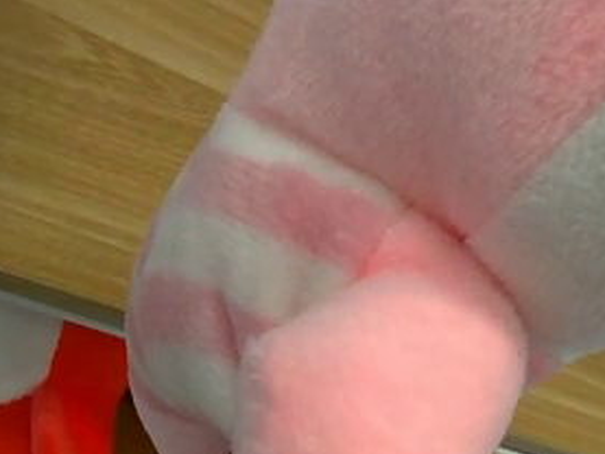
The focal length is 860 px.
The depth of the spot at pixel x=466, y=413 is 3.6 inches.
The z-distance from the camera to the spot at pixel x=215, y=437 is 5.0 inches.
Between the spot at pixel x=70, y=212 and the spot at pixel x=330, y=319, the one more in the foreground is the spot at pixel x=330, y=319.
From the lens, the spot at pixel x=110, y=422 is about 12.6 inches away.
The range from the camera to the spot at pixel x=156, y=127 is 10.8 inches.
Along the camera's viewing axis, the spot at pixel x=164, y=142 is 10.7 inches out.
